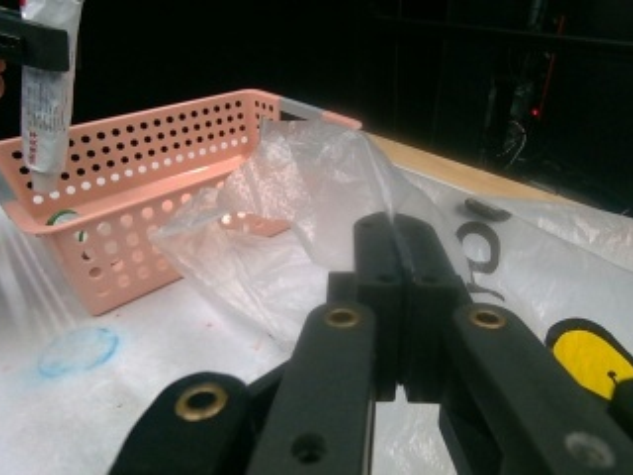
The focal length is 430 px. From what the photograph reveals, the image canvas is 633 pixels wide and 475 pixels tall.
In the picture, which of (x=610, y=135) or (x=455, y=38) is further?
(x=610, y=135)

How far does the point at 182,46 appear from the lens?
1.13m

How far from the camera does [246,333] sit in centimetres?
30.4

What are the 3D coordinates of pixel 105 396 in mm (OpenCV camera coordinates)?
(-125, 96, 269)

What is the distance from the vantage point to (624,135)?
1539 millimetres

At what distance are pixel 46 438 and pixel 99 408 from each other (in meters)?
0.03

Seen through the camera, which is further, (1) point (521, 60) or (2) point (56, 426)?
(1) point (521, 60)

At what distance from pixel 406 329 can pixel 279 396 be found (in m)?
0.03

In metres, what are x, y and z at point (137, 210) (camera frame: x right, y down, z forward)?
(-0.123, -0.019, 0.311)

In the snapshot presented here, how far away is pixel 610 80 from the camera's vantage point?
5.148ft

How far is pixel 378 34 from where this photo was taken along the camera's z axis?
56.84 inches

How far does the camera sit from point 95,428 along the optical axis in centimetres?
25.1

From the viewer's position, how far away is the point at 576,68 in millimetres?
1706

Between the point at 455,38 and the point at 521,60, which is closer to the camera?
the point at 455,38

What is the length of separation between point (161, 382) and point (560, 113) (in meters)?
2.04

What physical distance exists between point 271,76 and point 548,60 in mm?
1277

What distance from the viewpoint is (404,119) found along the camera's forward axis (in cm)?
158.9
